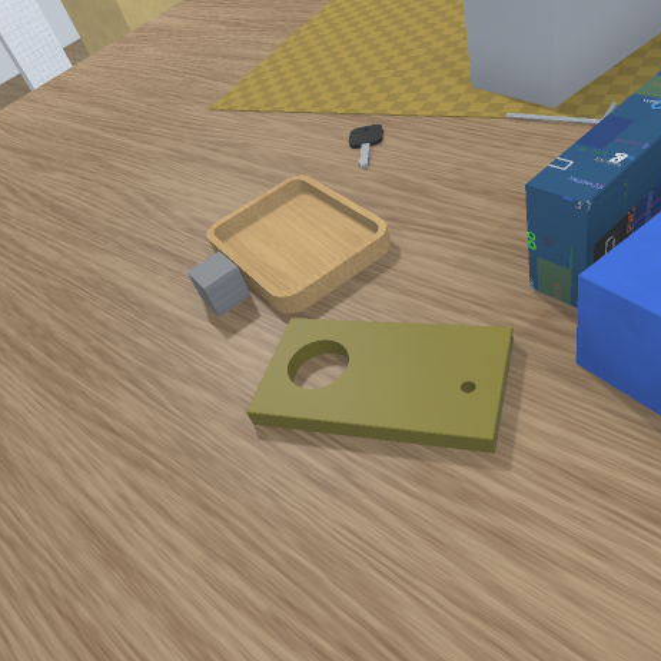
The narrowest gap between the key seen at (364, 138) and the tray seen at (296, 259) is 4.1 cm.
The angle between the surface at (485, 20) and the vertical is 0 deg.
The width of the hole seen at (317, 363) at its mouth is 3.4 cm.
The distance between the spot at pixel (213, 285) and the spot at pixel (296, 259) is 5.9 cm.
